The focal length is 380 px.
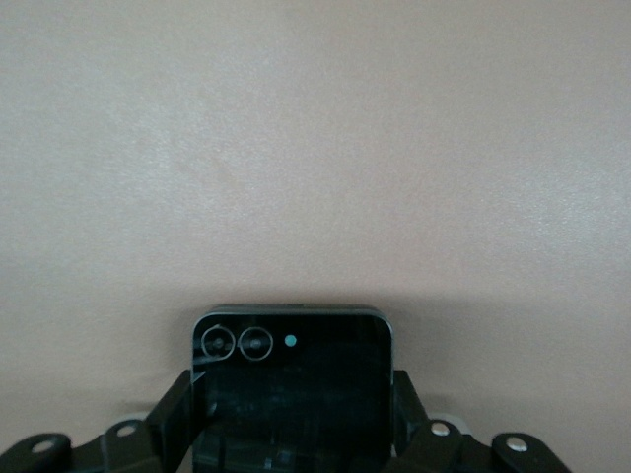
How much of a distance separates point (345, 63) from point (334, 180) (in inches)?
1.87

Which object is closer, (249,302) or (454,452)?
(454,452)

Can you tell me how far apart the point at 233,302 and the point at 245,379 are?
0.108 ft

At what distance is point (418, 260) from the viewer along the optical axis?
0.156 metres

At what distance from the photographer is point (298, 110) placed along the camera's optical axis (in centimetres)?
15.2

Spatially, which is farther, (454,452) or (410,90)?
(410,90)

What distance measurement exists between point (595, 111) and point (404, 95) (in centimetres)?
8.4

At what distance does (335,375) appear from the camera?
129mm

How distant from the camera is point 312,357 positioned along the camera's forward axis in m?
0.129

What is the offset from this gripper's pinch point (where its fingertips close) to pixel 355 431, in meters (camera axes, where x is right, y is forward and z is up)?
(0.023, -0.036, -0.002)

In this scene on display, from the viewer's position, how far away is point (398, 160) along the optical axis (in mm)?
155

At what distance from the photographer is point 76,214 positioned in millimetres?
145

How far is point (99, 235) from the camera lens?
146mm

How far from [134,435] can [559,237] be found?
173 millimetres

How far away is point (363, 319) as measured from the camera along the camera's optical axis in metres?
0.133

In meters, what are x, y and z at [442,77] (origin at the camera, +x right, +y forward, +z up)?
(0.051, 0.157, 0.067)

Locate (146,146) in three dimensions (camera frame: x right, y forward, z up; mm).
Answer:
(-67, 147, 37)

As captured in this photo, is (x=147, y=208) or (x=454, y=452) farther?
(x=147, y=208)

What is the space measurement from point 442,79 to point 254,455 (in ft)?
0.520

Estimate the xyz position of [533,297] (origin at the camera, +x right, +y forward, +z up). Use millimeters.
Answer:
(91, 160, -24)

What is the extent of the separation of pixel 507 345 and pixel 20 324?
0.638 ft

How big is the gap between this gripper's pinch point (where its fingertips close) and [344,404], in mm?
41

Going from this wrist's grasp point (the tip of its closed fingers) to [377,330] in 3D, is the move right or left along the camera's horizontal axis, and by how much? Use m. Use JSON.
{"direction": "right", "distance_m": 0.031}

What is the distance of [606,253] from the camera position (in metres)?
0.163

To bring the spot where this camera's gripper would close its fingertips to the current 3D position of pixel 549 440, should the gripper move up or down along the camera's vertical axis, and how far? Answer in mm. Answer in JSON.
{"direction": "down", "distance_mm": 23}
